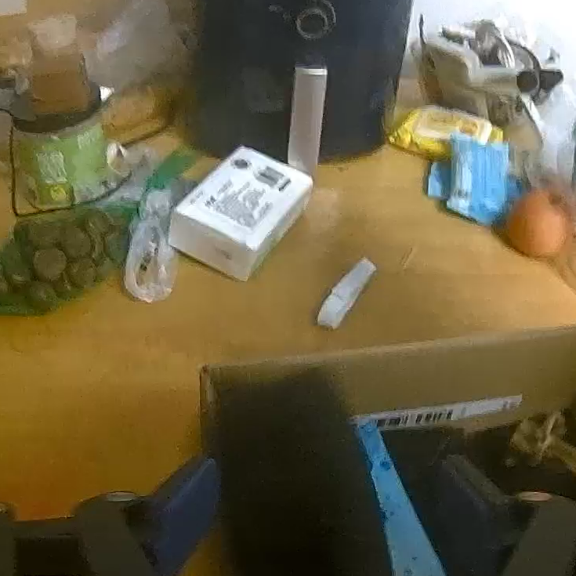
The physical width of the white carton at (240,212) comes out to 9.4 cm.
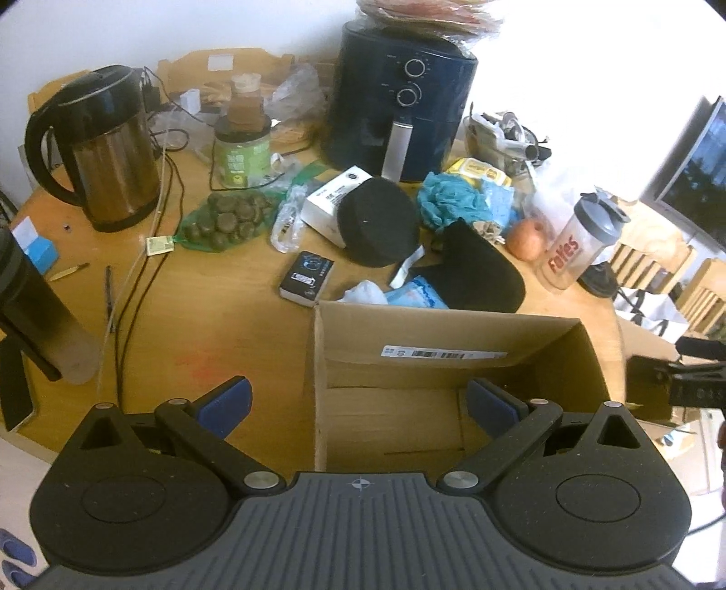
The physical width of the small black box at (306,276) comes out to 5.3 cm.
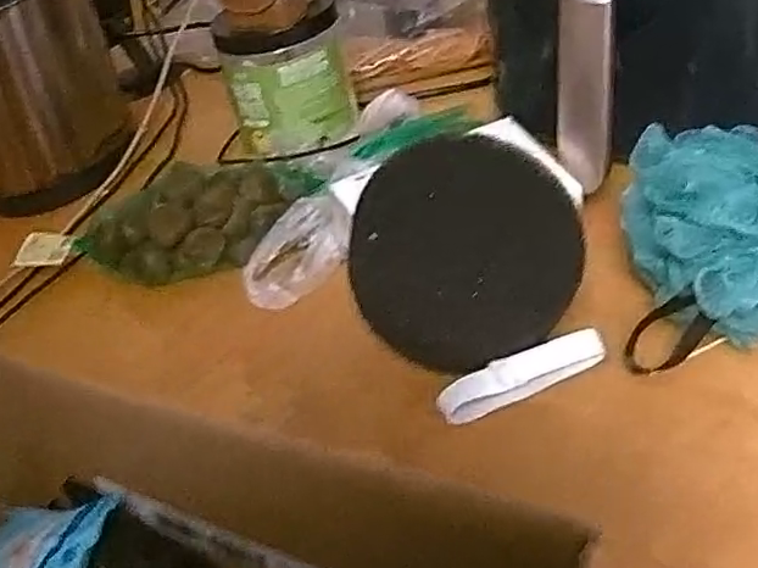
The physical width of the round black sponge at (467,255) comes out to 13.2 cm.
